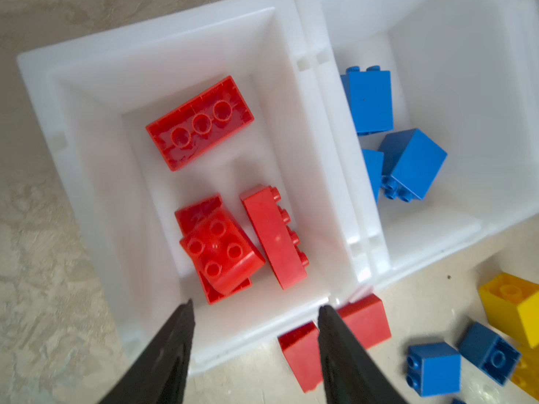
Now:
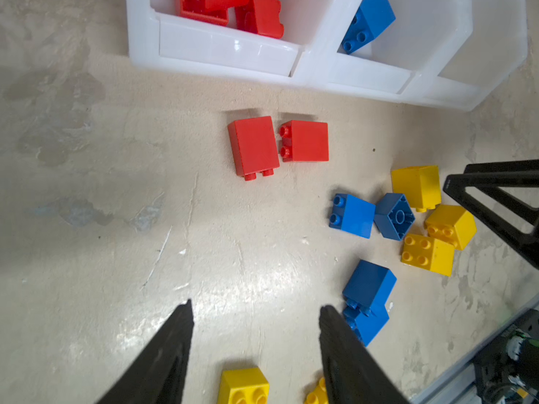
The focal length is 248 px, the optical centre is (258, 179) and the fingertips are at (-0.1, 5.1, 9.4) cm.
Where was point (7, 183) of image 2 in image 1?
out of view
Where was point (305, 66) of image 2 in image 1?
[346, 288]
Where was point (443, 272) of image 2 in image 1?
out of view
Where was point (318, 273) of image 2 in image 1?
out of view
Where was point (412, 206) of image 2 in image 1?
[514, 342]
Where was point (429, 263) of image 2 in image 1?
out of view
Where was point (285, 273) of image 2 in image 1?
out of view
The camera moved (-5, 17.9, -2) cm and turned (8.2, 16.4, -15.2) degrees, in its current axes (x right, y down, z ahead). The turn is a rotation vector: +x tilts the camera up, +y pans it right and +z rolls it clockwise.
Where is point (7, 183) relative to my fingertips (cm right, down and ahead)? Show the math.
In image 1: out of view, so can't triangulate
Depth by eye: about 13.7 cm
Right of the camera = (x - centre x) * depth / focal length = (7 - 258) * 13.7 / 248 = -13.9 cm
Down from the camera = (y - centre y) * depth / focal length = (183 - 179) * 13.7 / 248 = 0.2 cm
Offset = (right, down, depth) - fingertips = (-13.9, 0.2, 13.7) - (-0.1, 5.1, 9.4) = (-13.8, -4.9, 4.3) cm
Between the fingers? no
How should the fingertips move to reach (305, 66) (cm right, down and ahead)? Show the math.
In image 1: (346, 288)
Lens distortion: small
Corrected for the turn = (346, 288) rotated by (-8.2, -16.4, 15.2) degrees = (239, 339)
Shift in y = 339 - 66 = 273 px
Pixels from centre = 339 - 179 = 160 px
Depth = (focal length * move down - pixels from centre * move ahead) / shift = (248 * 17.9 - 160 * (-2)) / 273 = (4439.2 - (-320)) / 273 = 4759.2 / 273 = 17.4 cm
Right of the camera: about 3.3 cm
Down from the camera: about -7.5 cm
Offset = (right, down, depth) - fingertips = (3.3, -7.5, 17.4) - (-0.1, 5.1, 9.4) = (3.4, -12.6, 8.0) cm
Between the fingers? no
